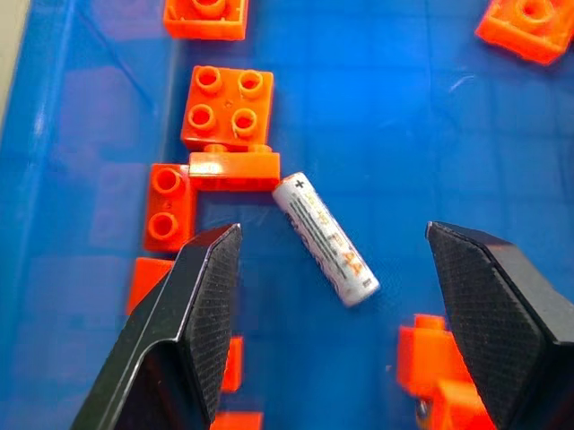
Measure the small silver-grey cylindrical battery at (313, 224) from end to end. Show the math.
True size ≈ 5.1 cm
Endpoints: (282, 179), (365, 298)
Size in pixels = √((365 − 282)² + (298 − 179)²) = 145 px
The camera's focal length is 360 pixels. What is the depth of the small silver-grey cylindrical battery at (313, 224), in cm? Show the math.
Depth = focal length × true size / size in pixels = 360 × 5.1 / 145 = 12.7 cm
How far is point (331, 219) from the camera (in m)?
0.126
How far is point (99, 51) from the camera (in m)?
0.101
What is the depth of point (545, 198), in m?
0.140
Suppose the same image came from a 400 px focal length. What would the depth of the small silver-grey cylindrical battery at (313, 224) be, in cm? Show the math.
Depth = focal length × true size / size in pixels = 400 × 5.1 / 145 = 14.1 cm
